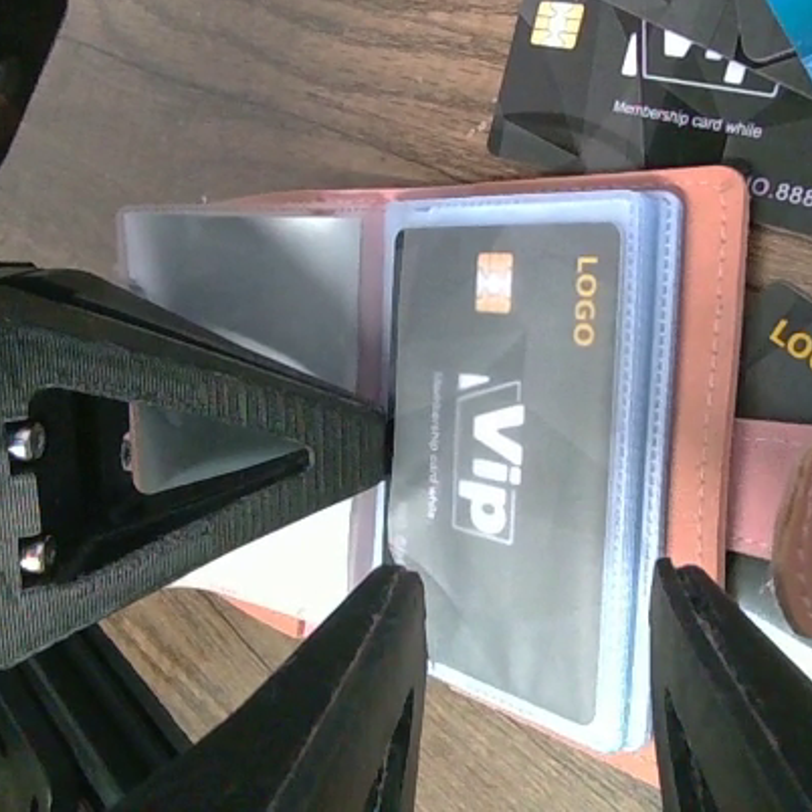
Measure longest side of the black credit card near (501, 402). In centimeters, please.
About 8.4 cm.
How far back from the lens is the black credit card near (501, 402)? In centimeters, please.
About 14.2 cm.
